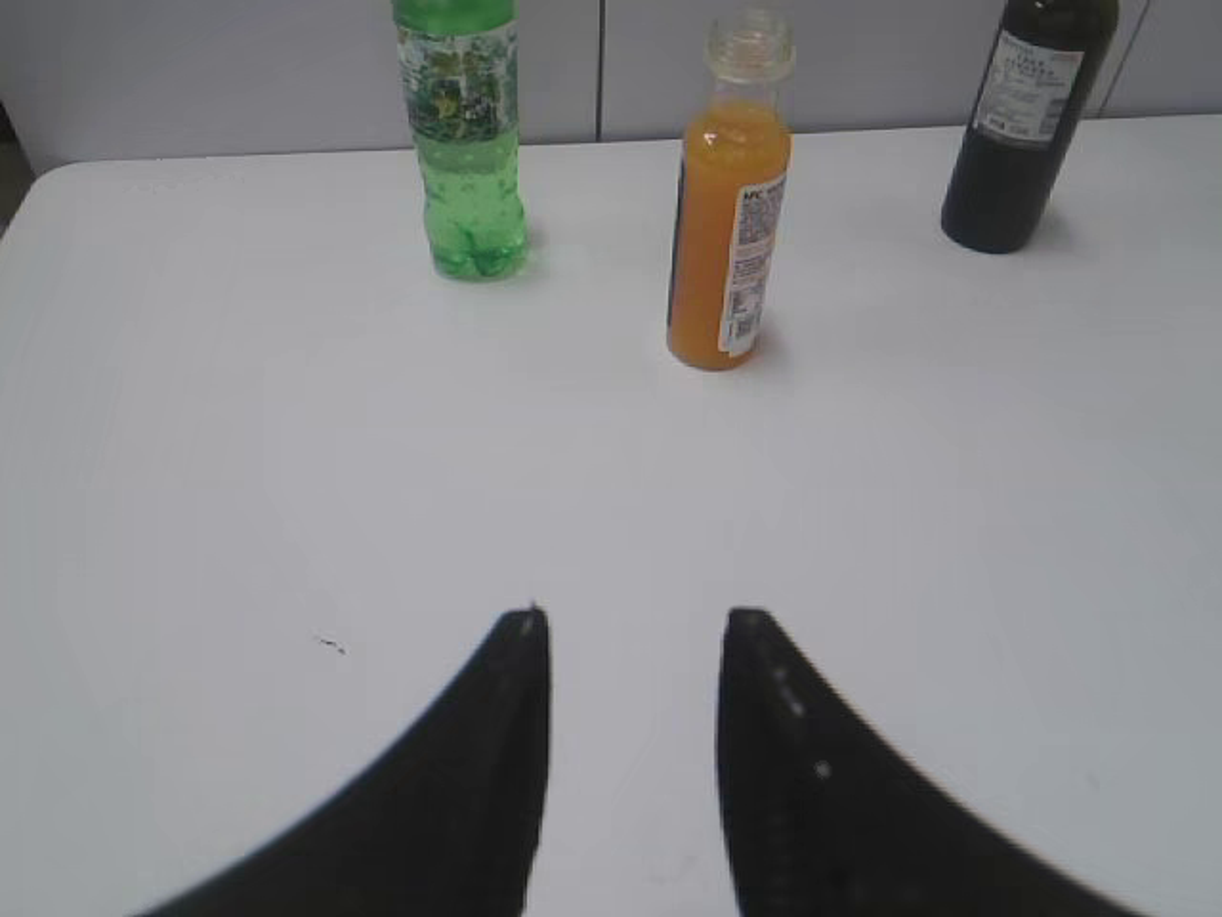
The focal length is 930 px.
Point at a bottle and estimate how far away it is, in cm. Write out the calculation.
Pixel: (1051, 48)
Edge pixels: (977, 103), (1071, 133)
Span in pixels = sqrt((1071 - 977)^2 + (133 - 103)^2) = 99 px
Actual span ≈ 5.6 cm
Depth = focal length * actual span / span in pixels = 930 * 5.6 / 99 = 52.6 cm
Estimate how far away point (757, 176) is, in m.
0.432
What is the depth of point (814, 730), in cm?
8.7
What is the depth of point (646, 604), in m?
0.414
